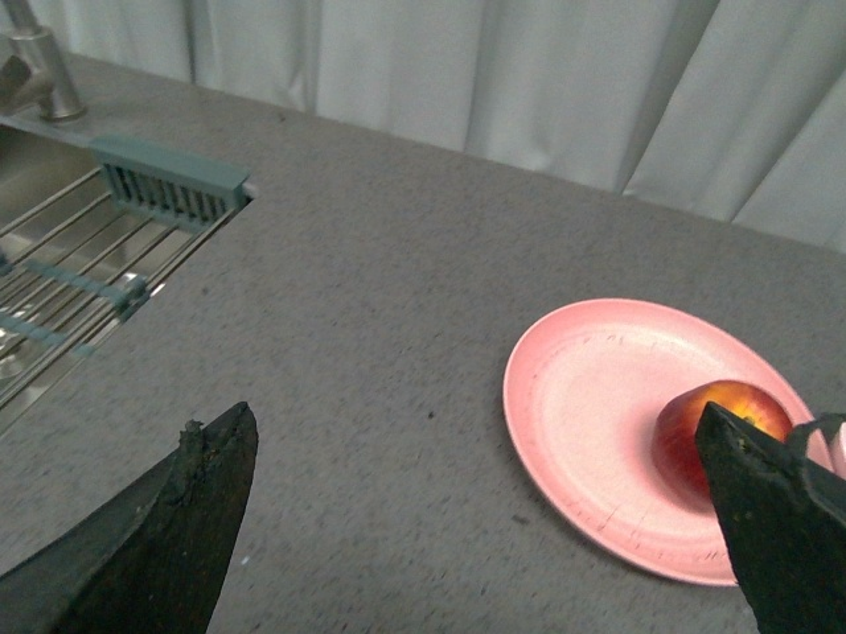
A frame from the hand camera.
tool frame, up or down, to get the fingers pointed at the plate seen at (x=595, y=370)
It's down.

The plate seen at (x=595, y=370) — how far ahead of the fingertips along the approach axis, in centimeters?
27.1cm along the approach axis.

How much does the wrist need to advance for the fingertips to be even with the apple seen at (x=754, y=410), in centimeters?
Close to 17.2cm.

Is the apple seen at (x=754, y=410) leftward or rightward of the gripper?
The apple seen at (x=754, y=410)? right.

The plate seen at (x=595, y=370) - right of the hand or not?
yep

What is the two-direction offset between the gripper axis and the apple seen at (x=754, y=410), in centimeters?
Move the gripper 19.4cm right and 13.9cm down.

